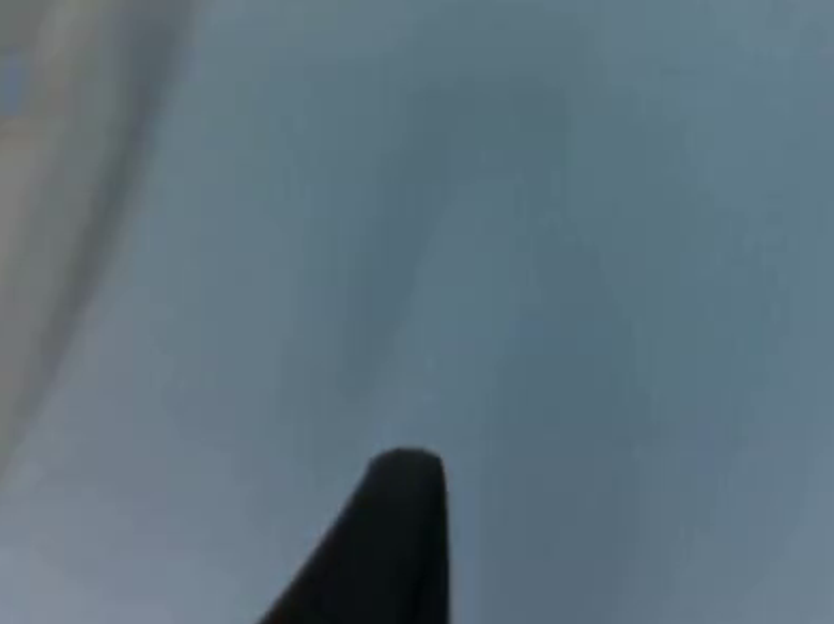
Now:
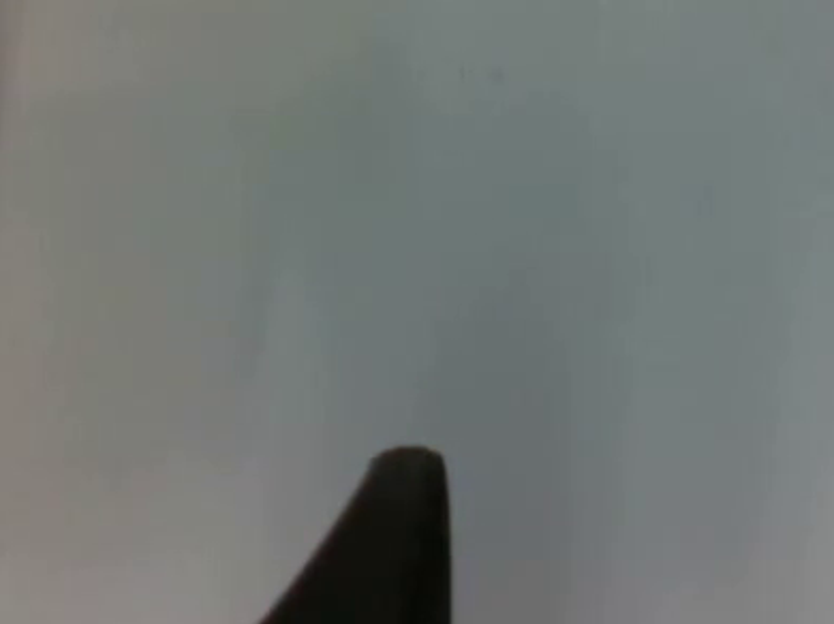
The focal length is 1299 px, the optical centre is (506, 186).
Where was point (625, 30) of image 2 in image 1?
[825, 44]
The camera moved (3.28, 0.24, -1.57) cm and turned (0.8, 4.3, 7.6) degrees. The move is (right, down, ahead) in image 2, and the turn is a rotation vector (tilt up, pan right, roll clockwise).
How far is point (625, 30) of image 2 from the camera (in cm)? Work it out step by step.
Match in image 1: (825, 44)
Lens distortion: small
Without the rotation = (825, 44) rotated by (-0.8, -4.3, -7.6) degrees = (703, 30)
Disparity in x = 703 - 625 = 78 px
Pixels from centre = 703 - 506 = 197 px
Depth = (focal length · move right - pixels from centre · move ahead) / disparity = (1299 · 3.28 - 197 · (-1.57)) / 78 = (4260.72 - (-309.29)) / 78 = 4570.01 / 78 = 58.6 cm
